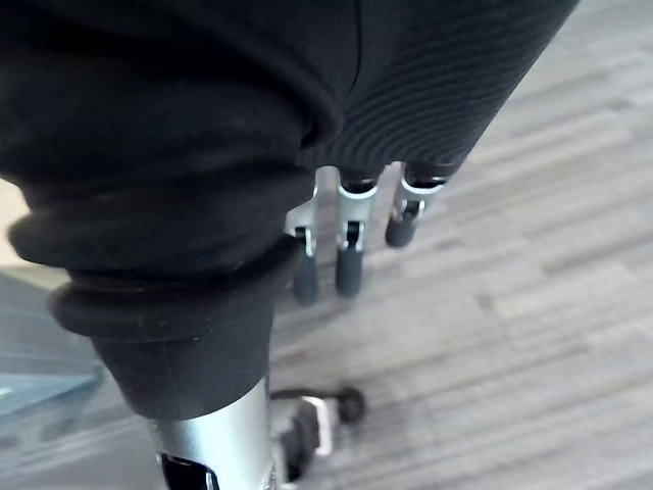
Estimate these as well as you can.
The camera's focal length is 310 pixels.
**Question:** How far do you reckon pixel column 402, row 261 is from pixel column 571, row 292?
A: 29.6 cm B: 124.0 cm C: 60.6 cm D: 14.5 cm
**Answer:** A

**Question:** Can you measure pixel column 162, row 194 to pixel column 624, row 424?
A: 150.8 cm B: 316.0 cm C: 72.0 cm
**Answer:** C

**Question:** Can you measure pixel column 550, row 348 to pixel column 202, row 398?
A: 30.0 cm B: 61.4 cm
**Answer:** B

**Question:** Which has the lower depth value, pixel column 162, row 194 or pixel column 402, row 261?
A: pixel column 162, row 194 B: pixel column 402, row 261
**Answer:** A

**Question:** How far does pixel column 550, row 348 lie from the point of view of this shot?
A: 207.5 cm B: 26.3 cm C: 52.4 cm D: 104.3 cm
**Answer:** C

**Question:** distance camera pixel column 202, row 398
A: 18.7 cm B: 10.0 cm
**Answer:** B

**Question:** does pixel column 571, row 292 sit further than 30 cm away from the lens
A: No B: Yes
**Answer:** B

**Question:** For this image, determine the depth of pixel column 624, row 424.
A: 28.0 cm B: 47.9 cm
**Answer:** B

